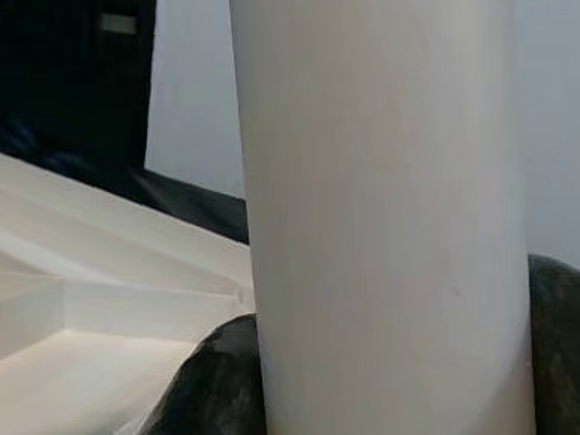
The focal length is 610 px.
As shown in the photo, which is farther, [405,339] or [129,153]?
[129,153]

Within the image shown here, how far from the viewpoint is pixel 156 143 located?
0.784 metres

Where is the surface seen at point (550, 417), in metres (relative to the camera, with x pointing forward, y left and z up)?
(0.067, -0.030, -0.023)

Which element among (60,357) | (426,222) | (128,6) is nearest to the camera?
(426,222)

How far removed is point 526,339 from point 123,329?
283 millimetres

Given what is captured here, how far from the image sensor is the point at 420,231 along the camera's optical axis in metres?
0.064

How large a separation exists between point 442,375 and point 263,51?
0.134 feet

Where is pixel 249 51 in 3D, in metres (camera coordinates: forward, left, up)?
(0.071, 0.004, 0.019)

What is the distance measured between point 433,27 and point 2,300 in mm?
297

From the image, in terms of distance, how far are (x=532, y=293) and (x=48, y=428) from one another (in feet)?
0.751

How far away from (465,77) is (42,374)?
0.867ft

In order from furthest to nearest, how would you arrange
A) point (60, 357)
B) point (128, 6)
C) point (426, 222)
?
point (128, 6)
point (60, 357)
point (426, 222)

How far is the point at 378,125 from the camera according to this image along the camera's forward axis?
64 mm

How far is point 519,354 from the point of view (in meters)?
0.069

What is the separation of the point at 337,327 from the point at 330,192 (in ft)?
0.048

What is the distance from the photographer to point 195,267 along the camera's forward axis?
373mm

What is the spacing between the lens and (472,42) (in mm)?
66

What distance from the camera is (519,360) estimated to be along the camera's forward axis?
69 mm

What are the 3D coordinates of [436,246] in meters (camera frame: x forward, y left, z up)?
(0.064, -0.016, -0.003)

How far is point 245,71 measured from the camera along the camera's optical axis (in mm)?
72

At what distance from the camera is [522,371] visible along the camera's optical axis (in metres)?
0.069

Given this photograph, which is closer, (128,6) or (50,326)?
(50,326)
